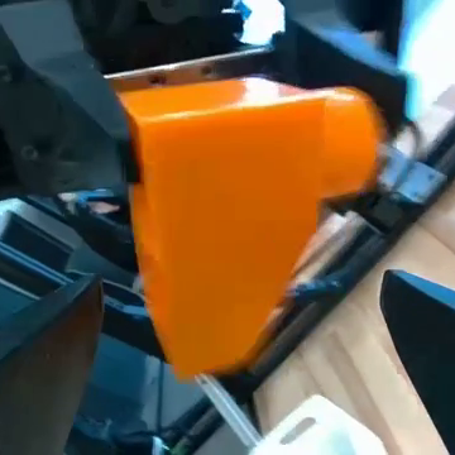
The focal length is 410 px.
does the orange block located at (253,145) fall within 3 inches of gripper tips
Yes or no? Yes
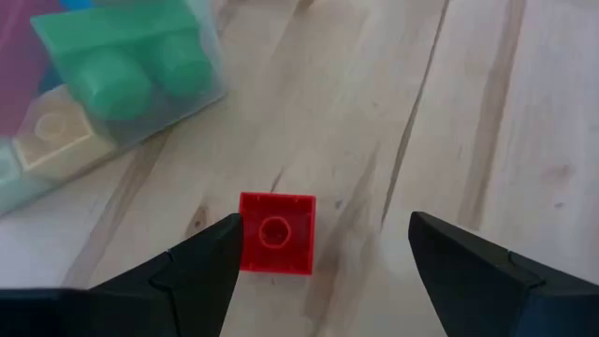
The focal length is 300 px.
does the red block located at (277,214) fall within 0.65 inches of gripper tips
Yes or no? No
